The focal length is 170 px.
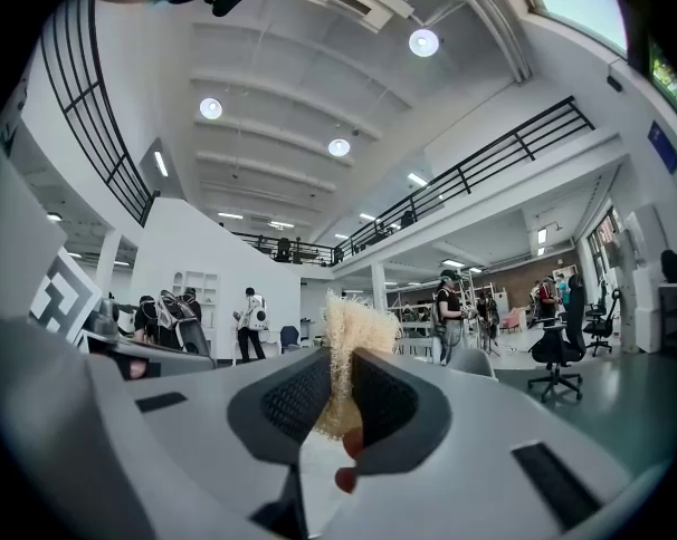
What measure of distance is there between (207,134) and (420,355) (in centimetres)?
877.2

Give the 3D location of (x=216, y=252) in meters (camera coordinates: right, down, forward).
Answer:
(-2.677, -0.359, 3.211)

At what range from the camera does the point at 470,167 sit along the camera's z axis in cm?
237.5

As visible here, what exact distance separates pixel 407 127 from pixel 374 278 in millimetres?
4343

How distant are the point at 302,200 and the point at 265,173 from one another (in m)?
1.924

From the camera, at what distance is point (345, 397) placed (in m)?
0.098

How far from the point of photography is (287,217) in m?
7.626

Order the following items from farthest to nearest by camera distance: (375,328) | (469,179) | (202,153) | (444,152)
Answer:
(202,153), (444,152), (469,179), (375,328)

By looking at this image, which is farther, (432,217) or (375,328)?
(432,217)

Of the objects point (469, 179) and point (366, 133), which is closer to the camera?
point (469, 179)

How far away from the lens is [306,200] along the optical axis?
6.784 meters

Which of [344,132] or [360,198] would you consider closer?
[344,132]

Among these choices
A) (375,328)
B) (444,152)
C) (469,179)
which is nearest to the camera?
(375,328)

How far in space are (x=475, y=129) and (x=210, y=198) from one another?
29.363 feet

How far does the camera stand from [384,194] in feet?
19.328

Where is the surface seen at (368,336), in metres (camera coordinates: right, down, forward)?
(0.018, 0.042, 0.100)

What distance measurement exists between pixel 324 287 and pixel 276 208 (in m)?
4.090

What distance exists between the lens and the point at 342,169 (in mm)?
5618

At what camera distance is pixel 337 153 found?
3.679 m

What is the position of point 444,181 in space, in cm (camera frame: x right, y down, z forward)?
(226.4, -189.8, 296.8)

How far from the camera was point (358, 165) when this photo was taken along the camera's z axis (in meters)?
5.363

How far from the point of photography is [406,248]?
3.585 metres

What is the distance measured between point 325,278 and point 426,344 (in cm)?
401.2
